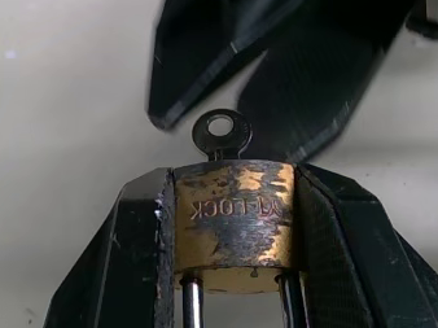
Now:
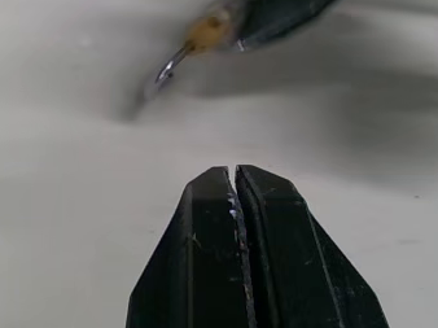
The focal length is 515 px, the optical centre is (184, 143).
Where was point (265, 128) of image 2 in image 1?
hidden
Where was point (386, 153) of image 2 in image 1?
hidden
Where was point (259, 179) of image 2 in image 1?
on the gripper
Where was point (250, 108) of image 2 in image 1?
hidden
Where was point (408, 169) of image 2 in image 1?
hidden
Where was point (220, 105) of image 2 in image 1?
hidden
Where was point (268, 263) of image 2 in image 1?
on the gripper
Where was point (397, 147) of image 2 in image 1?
hidden
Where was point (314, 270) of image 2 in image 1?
on the gripper
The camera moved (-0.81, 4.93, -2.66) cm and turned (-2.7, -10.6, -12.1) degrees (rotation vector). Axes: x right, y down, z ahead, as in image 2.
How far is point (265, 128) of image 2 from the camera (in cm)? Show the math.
Match in image 1: hidden, so can't triangulate
Depth ≈ 17.9 cm
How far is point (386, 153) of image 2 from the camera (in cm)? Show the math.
Match in image 1: hidden, so can't triangulate
Depth ≈ 17.5 cm
